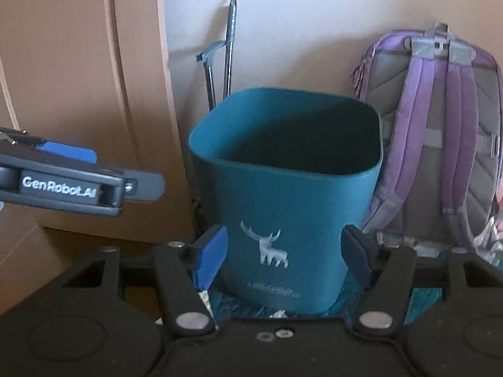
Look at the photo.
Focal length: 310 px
Query: Compared with the purple backpack located at (438, 94), is the teal bin located at (288, 209) closer to the camera or farther from it?
Result: Closer.
Query: The purple backpack located at (438, 94) doesn't move. Which way, right or left, does the teal bin located at (288, 209) need to travel in the image to reach it?
Result: Right.
Query: Starting at the teal bin located at (288, 209) in the picture, would you move down or up to reach the purple backpack located at (438, 94)?
Result: Up.
Query: Does the teal bin located at (288, 209) measure wider than 46 cm?
Result: No.
